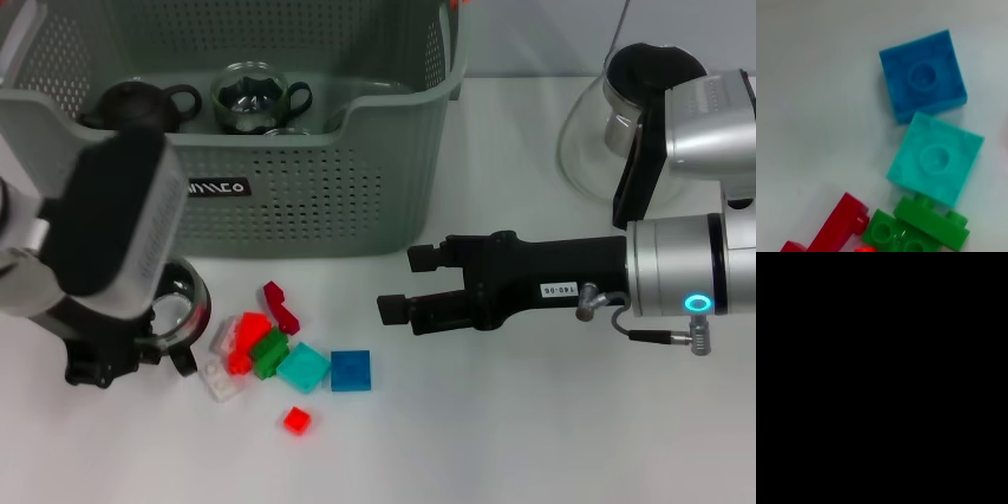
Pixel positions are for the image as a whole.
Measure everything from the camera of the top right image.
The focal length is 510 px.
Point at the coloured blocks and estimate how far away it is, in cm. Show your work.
Pixel: (924, 215)
Endpoints: (899, 201), (966, 238)
Size in the image = sqrt((966 - 899)**2 + (238 - 201)**2) = 77 px
Actual size ~ 3.1 cm
Depth = focal length * actual size / size in the image = 510 * 3.1 / 77 = 20.5 cm
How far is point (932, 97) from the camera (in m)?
0.223
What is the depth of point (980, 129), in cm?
22.5
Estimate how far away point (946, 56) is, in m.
0.224
